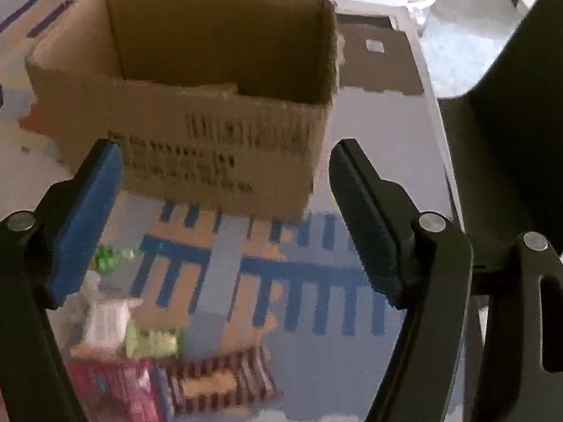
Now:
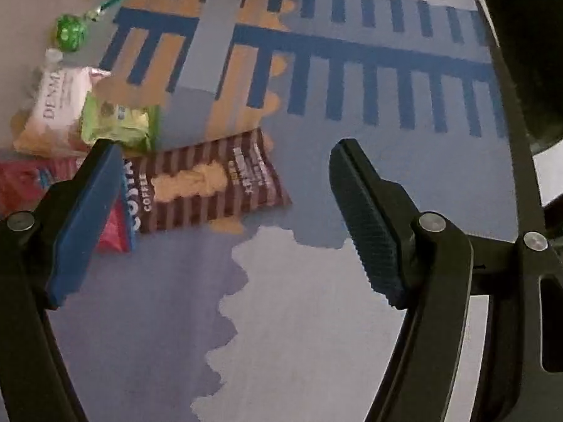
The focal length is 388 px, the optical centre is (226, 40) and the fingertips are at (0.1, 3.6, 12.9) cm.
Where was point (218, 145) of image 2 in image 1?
[229, 358]
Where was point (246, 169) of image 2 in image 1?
[251, 376]
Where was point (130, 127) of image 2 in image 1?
[163, 349]
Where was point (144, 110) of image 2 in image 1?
[173, 333]
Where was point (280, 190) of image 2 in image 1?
[276, 389]
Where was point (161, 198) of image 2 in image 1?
[188, 394]
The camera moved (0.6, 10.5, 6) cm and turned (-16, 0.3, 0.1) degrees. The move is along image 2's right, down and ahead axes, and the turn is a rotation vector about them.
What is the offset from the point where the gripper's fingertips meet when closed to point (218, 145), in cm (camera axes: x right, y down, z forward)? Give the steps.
Match in image 1: (229, 358)
Lens distortion: too large to triangulate
Depth ≈ 19.8 cm
Right of the camera = (x - centre x) × depth / focal length = (218 - 226) × 19.8 / 388 = -0.4 cm
Down from the camera = (y - centre y) × depth / focal length = (145 - 40) × 19.8 / 388 = 5.4 cm
From the fingertips = (right, down, depth) - fingertips = (-0.4, 5.4, 19.8) - (0.1, 3.6, 12.9) = (-0.5, 1.8, 6.9) cm
Between the fingers? no
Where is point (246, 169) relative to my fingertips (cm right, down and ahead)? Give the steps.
Match in image 1: (251, 376)
Lens distortion: too large to triangulate
Depth ≈ 18.9 cm
Right of the camera ≈ 1.1 cm
Down from the camera ≈ 6.6 cm
From the fingertips = (right, down, depth) - fingertips = (1.1, 6.6, 18.9) - (0.1, 3.6, 12.9) = (1.0, 3.0, 6.0) cm
Between the fingers? no
